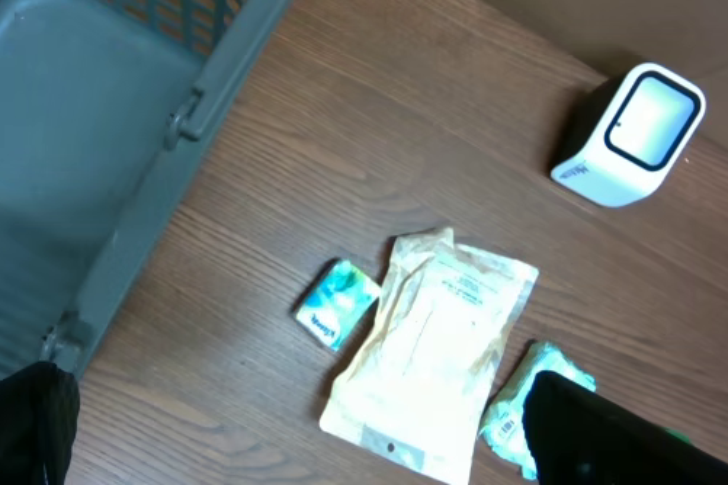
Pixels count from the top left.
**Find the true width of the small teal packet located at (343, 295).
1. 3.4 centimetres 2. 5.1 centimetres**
2

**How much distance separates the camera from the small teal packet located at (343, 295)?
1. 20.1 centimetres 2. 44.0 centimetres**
2

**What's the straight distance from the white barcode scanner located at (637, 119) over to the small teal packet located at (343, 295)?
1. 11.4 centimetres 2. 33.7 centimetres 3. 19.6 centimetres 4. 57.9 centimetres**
2

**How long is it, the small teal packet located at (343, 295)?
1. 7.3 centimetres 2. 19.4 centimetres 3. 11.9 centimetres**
1

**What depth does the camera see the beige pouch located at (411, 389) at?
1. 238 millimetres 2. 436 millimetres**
2

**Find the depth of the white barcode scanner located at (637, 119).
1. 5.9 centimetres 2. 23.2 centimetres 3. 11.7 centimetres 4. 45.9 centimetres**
4

